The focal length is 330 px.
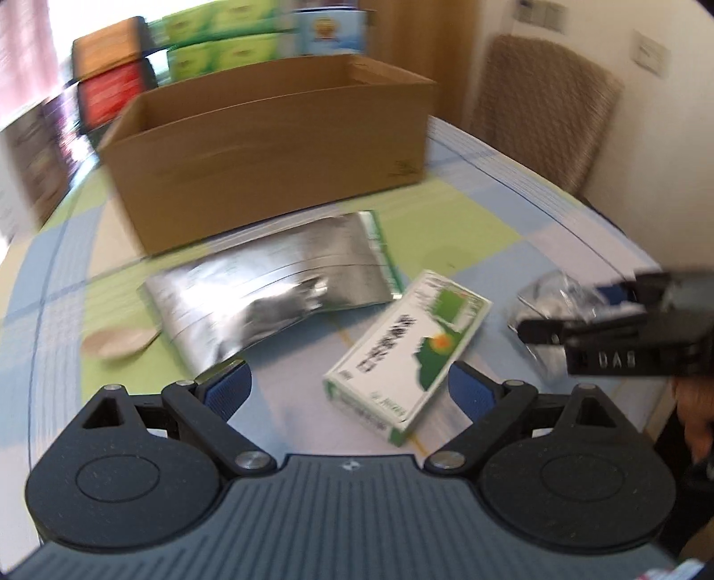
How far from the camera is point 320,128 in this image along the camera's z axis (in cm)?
28.3

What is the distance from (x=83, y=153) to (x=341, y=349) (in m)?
0.673

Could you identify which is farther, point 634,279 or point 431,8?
point 431,8

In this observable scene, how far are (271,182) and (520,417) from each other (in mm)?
291

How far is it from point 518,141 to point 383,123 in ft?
2.339

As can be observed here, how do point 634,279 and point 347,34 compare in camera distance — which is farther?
point 347,34

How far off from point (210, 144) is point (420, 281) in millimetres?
205

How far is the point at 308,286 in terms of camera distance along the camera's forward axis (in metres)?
0.213

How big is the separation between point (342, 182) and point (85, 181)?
481 millimetres

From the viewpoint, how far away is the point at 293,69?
405 mm

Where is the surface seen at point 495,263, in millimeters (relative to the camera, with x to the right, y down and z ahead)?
(136, -19, 292)

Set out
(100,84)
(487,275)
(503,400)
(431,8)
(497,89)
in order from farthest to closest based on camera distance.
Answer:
(497,89) → (431,8) → (100,84) → (487,275) → (503,400)

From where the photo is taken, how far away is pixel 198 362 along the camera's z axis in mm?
191

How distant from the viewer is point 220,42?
1.430 ft

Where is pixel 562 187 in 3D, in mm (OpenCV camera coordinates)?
(564, -257, 732)

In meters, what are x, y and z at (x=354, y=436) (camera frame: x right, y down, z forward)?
(0.002, 0.091, 0.185)

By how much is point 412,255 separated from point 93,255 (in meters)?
0.355

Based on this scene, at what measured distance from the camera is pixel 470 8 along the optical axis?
71.5 centimetres

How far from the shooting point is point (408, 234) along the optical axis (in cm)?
32.0

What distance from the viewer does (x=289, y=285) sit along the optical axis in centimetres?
20.9

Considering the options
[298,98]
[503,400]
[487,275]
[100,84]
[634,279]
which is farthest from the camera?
[100,84]

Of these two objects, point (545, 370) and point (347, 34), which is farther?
point (347, 34)

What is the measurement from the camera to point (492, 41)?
0.712 m
